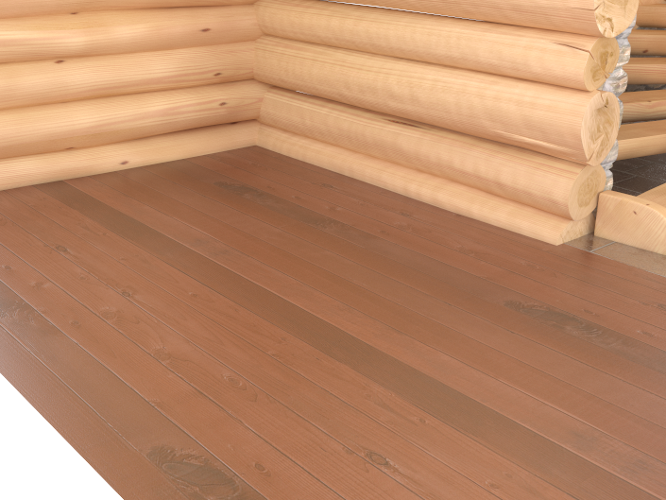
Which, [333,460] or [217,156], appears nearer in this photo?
[333,460]

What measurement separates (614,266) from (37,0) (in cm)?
398

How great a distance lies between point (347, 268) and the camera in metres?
4.53

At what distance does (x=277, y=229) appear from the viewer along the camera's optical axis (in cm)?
512

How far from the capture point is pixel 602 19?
4.40m

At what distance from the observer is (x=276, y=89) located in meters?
6.92

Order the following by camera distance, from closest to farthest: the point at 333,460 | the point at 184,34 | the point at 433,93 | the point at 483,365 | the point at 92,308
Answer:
the point at 333,460 → the point at 483,365 → the point at 92,308 → the point at 433,93 → the point at 184,34

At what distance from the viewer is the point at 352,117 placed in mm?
6165

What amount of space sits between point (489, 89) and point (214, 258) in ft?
6.29

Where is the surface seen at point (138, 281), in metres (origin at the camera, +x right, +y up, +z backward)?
(-1.00, -0.16, -4.38)

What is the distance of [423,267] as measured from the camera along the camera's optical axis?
4.54m

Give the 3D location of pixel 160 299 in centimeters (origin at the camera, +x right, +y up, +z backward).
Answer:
(-85, -24, -417)

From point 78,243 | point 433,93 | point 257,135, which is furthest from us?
point 257,135

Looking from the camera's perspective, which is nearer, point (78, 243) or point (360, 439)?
point (360, 439)

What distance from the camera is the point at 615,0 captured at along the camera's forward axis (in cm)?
442

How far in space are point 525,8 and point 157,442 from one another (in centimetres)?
313

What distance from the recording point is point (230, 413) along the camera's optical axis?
3.19 meters

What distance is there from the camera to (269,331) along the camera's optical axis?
3.84 meters

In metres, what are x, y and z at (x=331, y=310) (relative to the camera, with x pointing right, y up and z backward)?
(-0.01, -0.29, -4.04)

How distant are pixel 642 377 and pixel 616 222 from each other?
1.66m

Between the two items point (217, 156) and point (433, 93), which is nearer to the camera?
point (433, 93)

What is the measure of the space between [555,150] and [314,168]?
83.8 inches

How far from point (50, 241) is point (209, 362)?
1.83 meters
